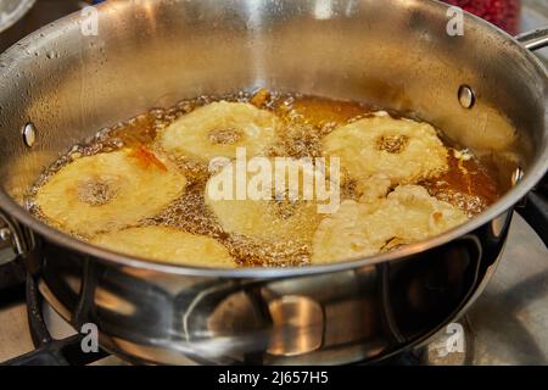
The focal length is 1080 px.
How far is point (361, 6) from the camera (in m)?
0.661
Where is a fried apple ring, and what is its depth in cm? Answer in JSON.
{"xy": [382, 224], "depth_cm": 56.8}
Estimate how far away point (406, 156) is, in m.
0.638
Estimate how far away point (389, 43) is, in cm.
66.9
